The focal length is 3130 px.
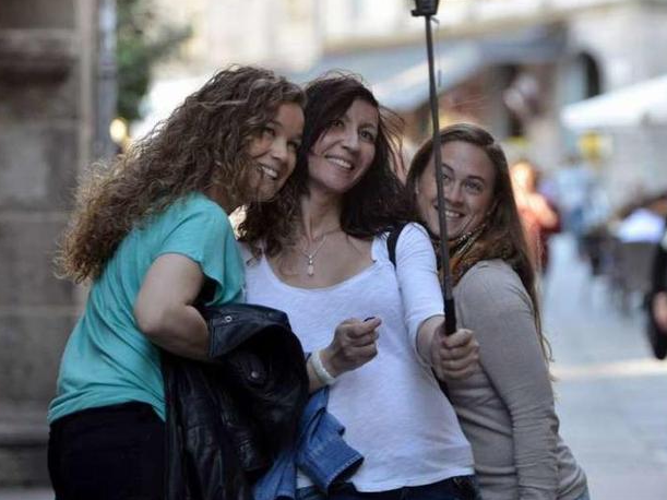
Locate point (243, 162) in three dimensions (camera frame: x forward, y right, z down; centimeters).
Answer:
(624, -18, -18)

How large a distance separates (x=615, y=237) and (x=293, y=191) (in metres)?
27.9

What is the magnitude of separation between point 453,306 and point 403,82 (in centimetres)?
6364

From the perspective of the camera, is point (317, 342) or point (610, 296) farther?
point (610, 296)

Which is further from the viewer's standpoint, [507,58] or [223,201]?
[507,58]

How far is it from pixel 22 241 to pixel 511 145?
60.7 m

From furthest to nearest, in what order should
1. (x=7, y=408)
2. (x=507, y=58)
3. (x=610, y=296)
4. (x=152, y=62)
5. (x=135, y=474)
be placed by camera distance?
1. (x=507, y=58)
2. (x=610, y=296)
3. (x=152, y=62)
4. (x=7, y=408)
5. (x=135, y=474)

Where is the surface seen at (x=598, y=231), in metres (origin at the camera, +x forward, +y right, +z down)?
(37.51, 3.18, -0.22)

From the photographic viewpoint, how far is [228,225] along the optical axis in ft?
20.0

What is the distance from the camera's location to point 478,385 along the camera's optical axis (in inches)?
256

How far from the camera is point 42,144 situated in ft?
47.8

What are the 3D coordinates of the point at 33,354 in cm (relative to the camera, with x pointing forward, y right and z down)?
(1457, -140, 48)

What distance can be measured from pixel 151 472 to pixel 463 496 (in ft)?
2.51

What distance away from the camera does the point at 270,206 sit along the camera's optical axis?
6555 mm

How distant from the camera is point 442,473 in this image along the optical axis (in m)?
6.27

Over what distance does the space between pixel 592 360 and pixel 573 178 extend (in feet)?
110

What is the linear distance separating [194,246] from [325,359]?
0.35 meters

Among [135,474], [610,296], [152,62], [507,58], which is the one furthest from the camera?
[507,58]

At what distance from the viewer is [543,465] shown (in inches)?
253

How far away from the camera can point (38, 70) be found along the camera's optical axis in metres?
14.4

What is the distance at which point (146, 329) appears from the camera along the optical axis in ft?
19.2

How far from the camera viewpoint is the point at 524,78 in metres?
75.9

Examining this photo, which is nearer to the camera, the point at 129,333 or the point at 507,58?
the point at 129,333
